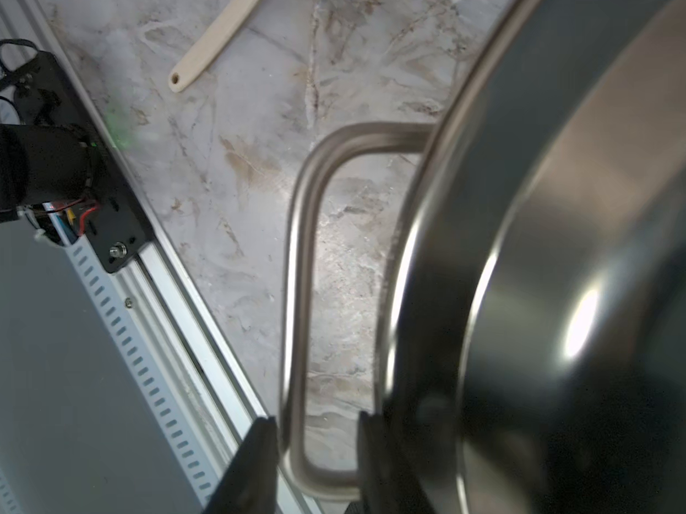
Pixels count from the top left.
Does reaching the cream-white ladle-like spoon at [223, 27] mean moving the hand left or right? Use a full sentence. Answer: The lateral correction needed for the cream-white ladle-like spoon at [223, 27] is to the left.
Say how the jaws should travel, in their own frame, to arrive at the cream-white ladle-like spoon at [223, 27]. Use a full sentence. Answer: The gripper should go 7.4 cm left, 8.6 cm up and 24.4 cm forward.
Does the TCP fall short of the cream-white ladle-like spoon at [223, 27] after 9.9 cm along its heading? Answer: Yes
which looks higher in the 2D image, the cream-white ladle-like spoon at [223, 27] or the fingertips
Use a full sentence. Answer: The cream-white ladle-like spoon at [223, 27] is higher in the 2D image.
